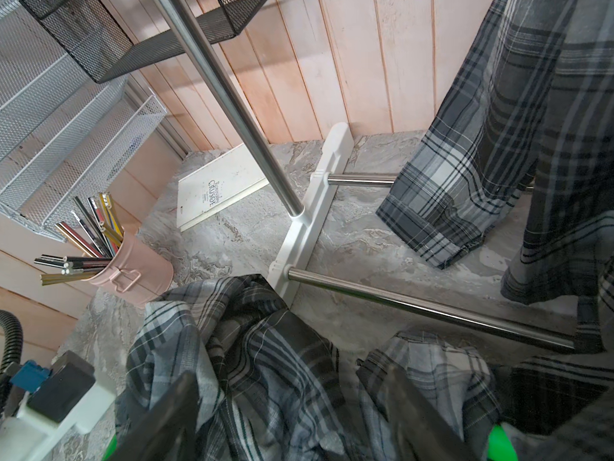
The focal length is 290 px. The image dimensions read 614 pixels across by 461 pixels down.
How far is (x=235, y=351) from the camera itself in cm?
20.2

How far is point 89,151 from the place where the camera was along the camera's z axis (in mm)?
549

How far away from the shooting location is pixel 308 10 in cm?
42.8

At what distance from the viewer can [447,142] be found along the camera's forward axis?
1.056 feet

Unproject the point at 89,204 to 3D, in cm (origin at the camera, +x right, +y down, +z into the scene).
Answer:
(-36.5, -4.0, 46.0)

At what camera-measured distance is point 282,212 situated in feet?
1.69

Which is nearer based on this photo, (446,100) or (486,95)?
(486,95)

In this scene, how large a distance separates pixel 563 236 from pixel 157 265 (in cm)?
54.4

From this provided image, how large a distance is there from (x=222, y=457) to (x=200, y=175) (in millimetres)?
601

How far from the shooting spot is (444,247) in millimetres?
355

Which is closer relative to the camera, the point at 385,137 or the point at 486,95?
the point at 486,95

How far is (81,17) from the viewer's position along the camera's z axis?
0.46 metres

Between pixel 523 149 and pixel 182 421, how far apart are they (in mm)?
313

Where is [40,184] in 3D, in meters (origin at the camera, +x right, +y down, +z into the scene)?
(-0.477, -0.077, 0.483)

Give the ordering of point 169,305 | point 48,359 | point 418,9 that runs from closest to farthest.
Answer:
point 169,305, point 418,9, point 48,359

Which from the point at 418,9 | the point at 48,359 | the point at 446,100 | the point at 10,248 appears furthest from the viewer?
the point at 48,359

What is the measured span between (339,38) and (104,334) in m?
0.63

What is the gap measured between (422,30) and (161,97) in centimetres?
57.8

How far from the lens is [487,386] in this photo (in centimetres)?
18.9

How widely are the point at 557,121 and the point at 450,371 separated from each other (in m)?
0.16

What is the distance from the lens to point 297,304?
402 millimetres

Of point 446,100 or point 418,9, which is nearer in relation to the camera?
point 446,100

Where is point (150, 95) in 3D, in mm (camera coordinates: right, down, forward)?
(-353, -284, 619)
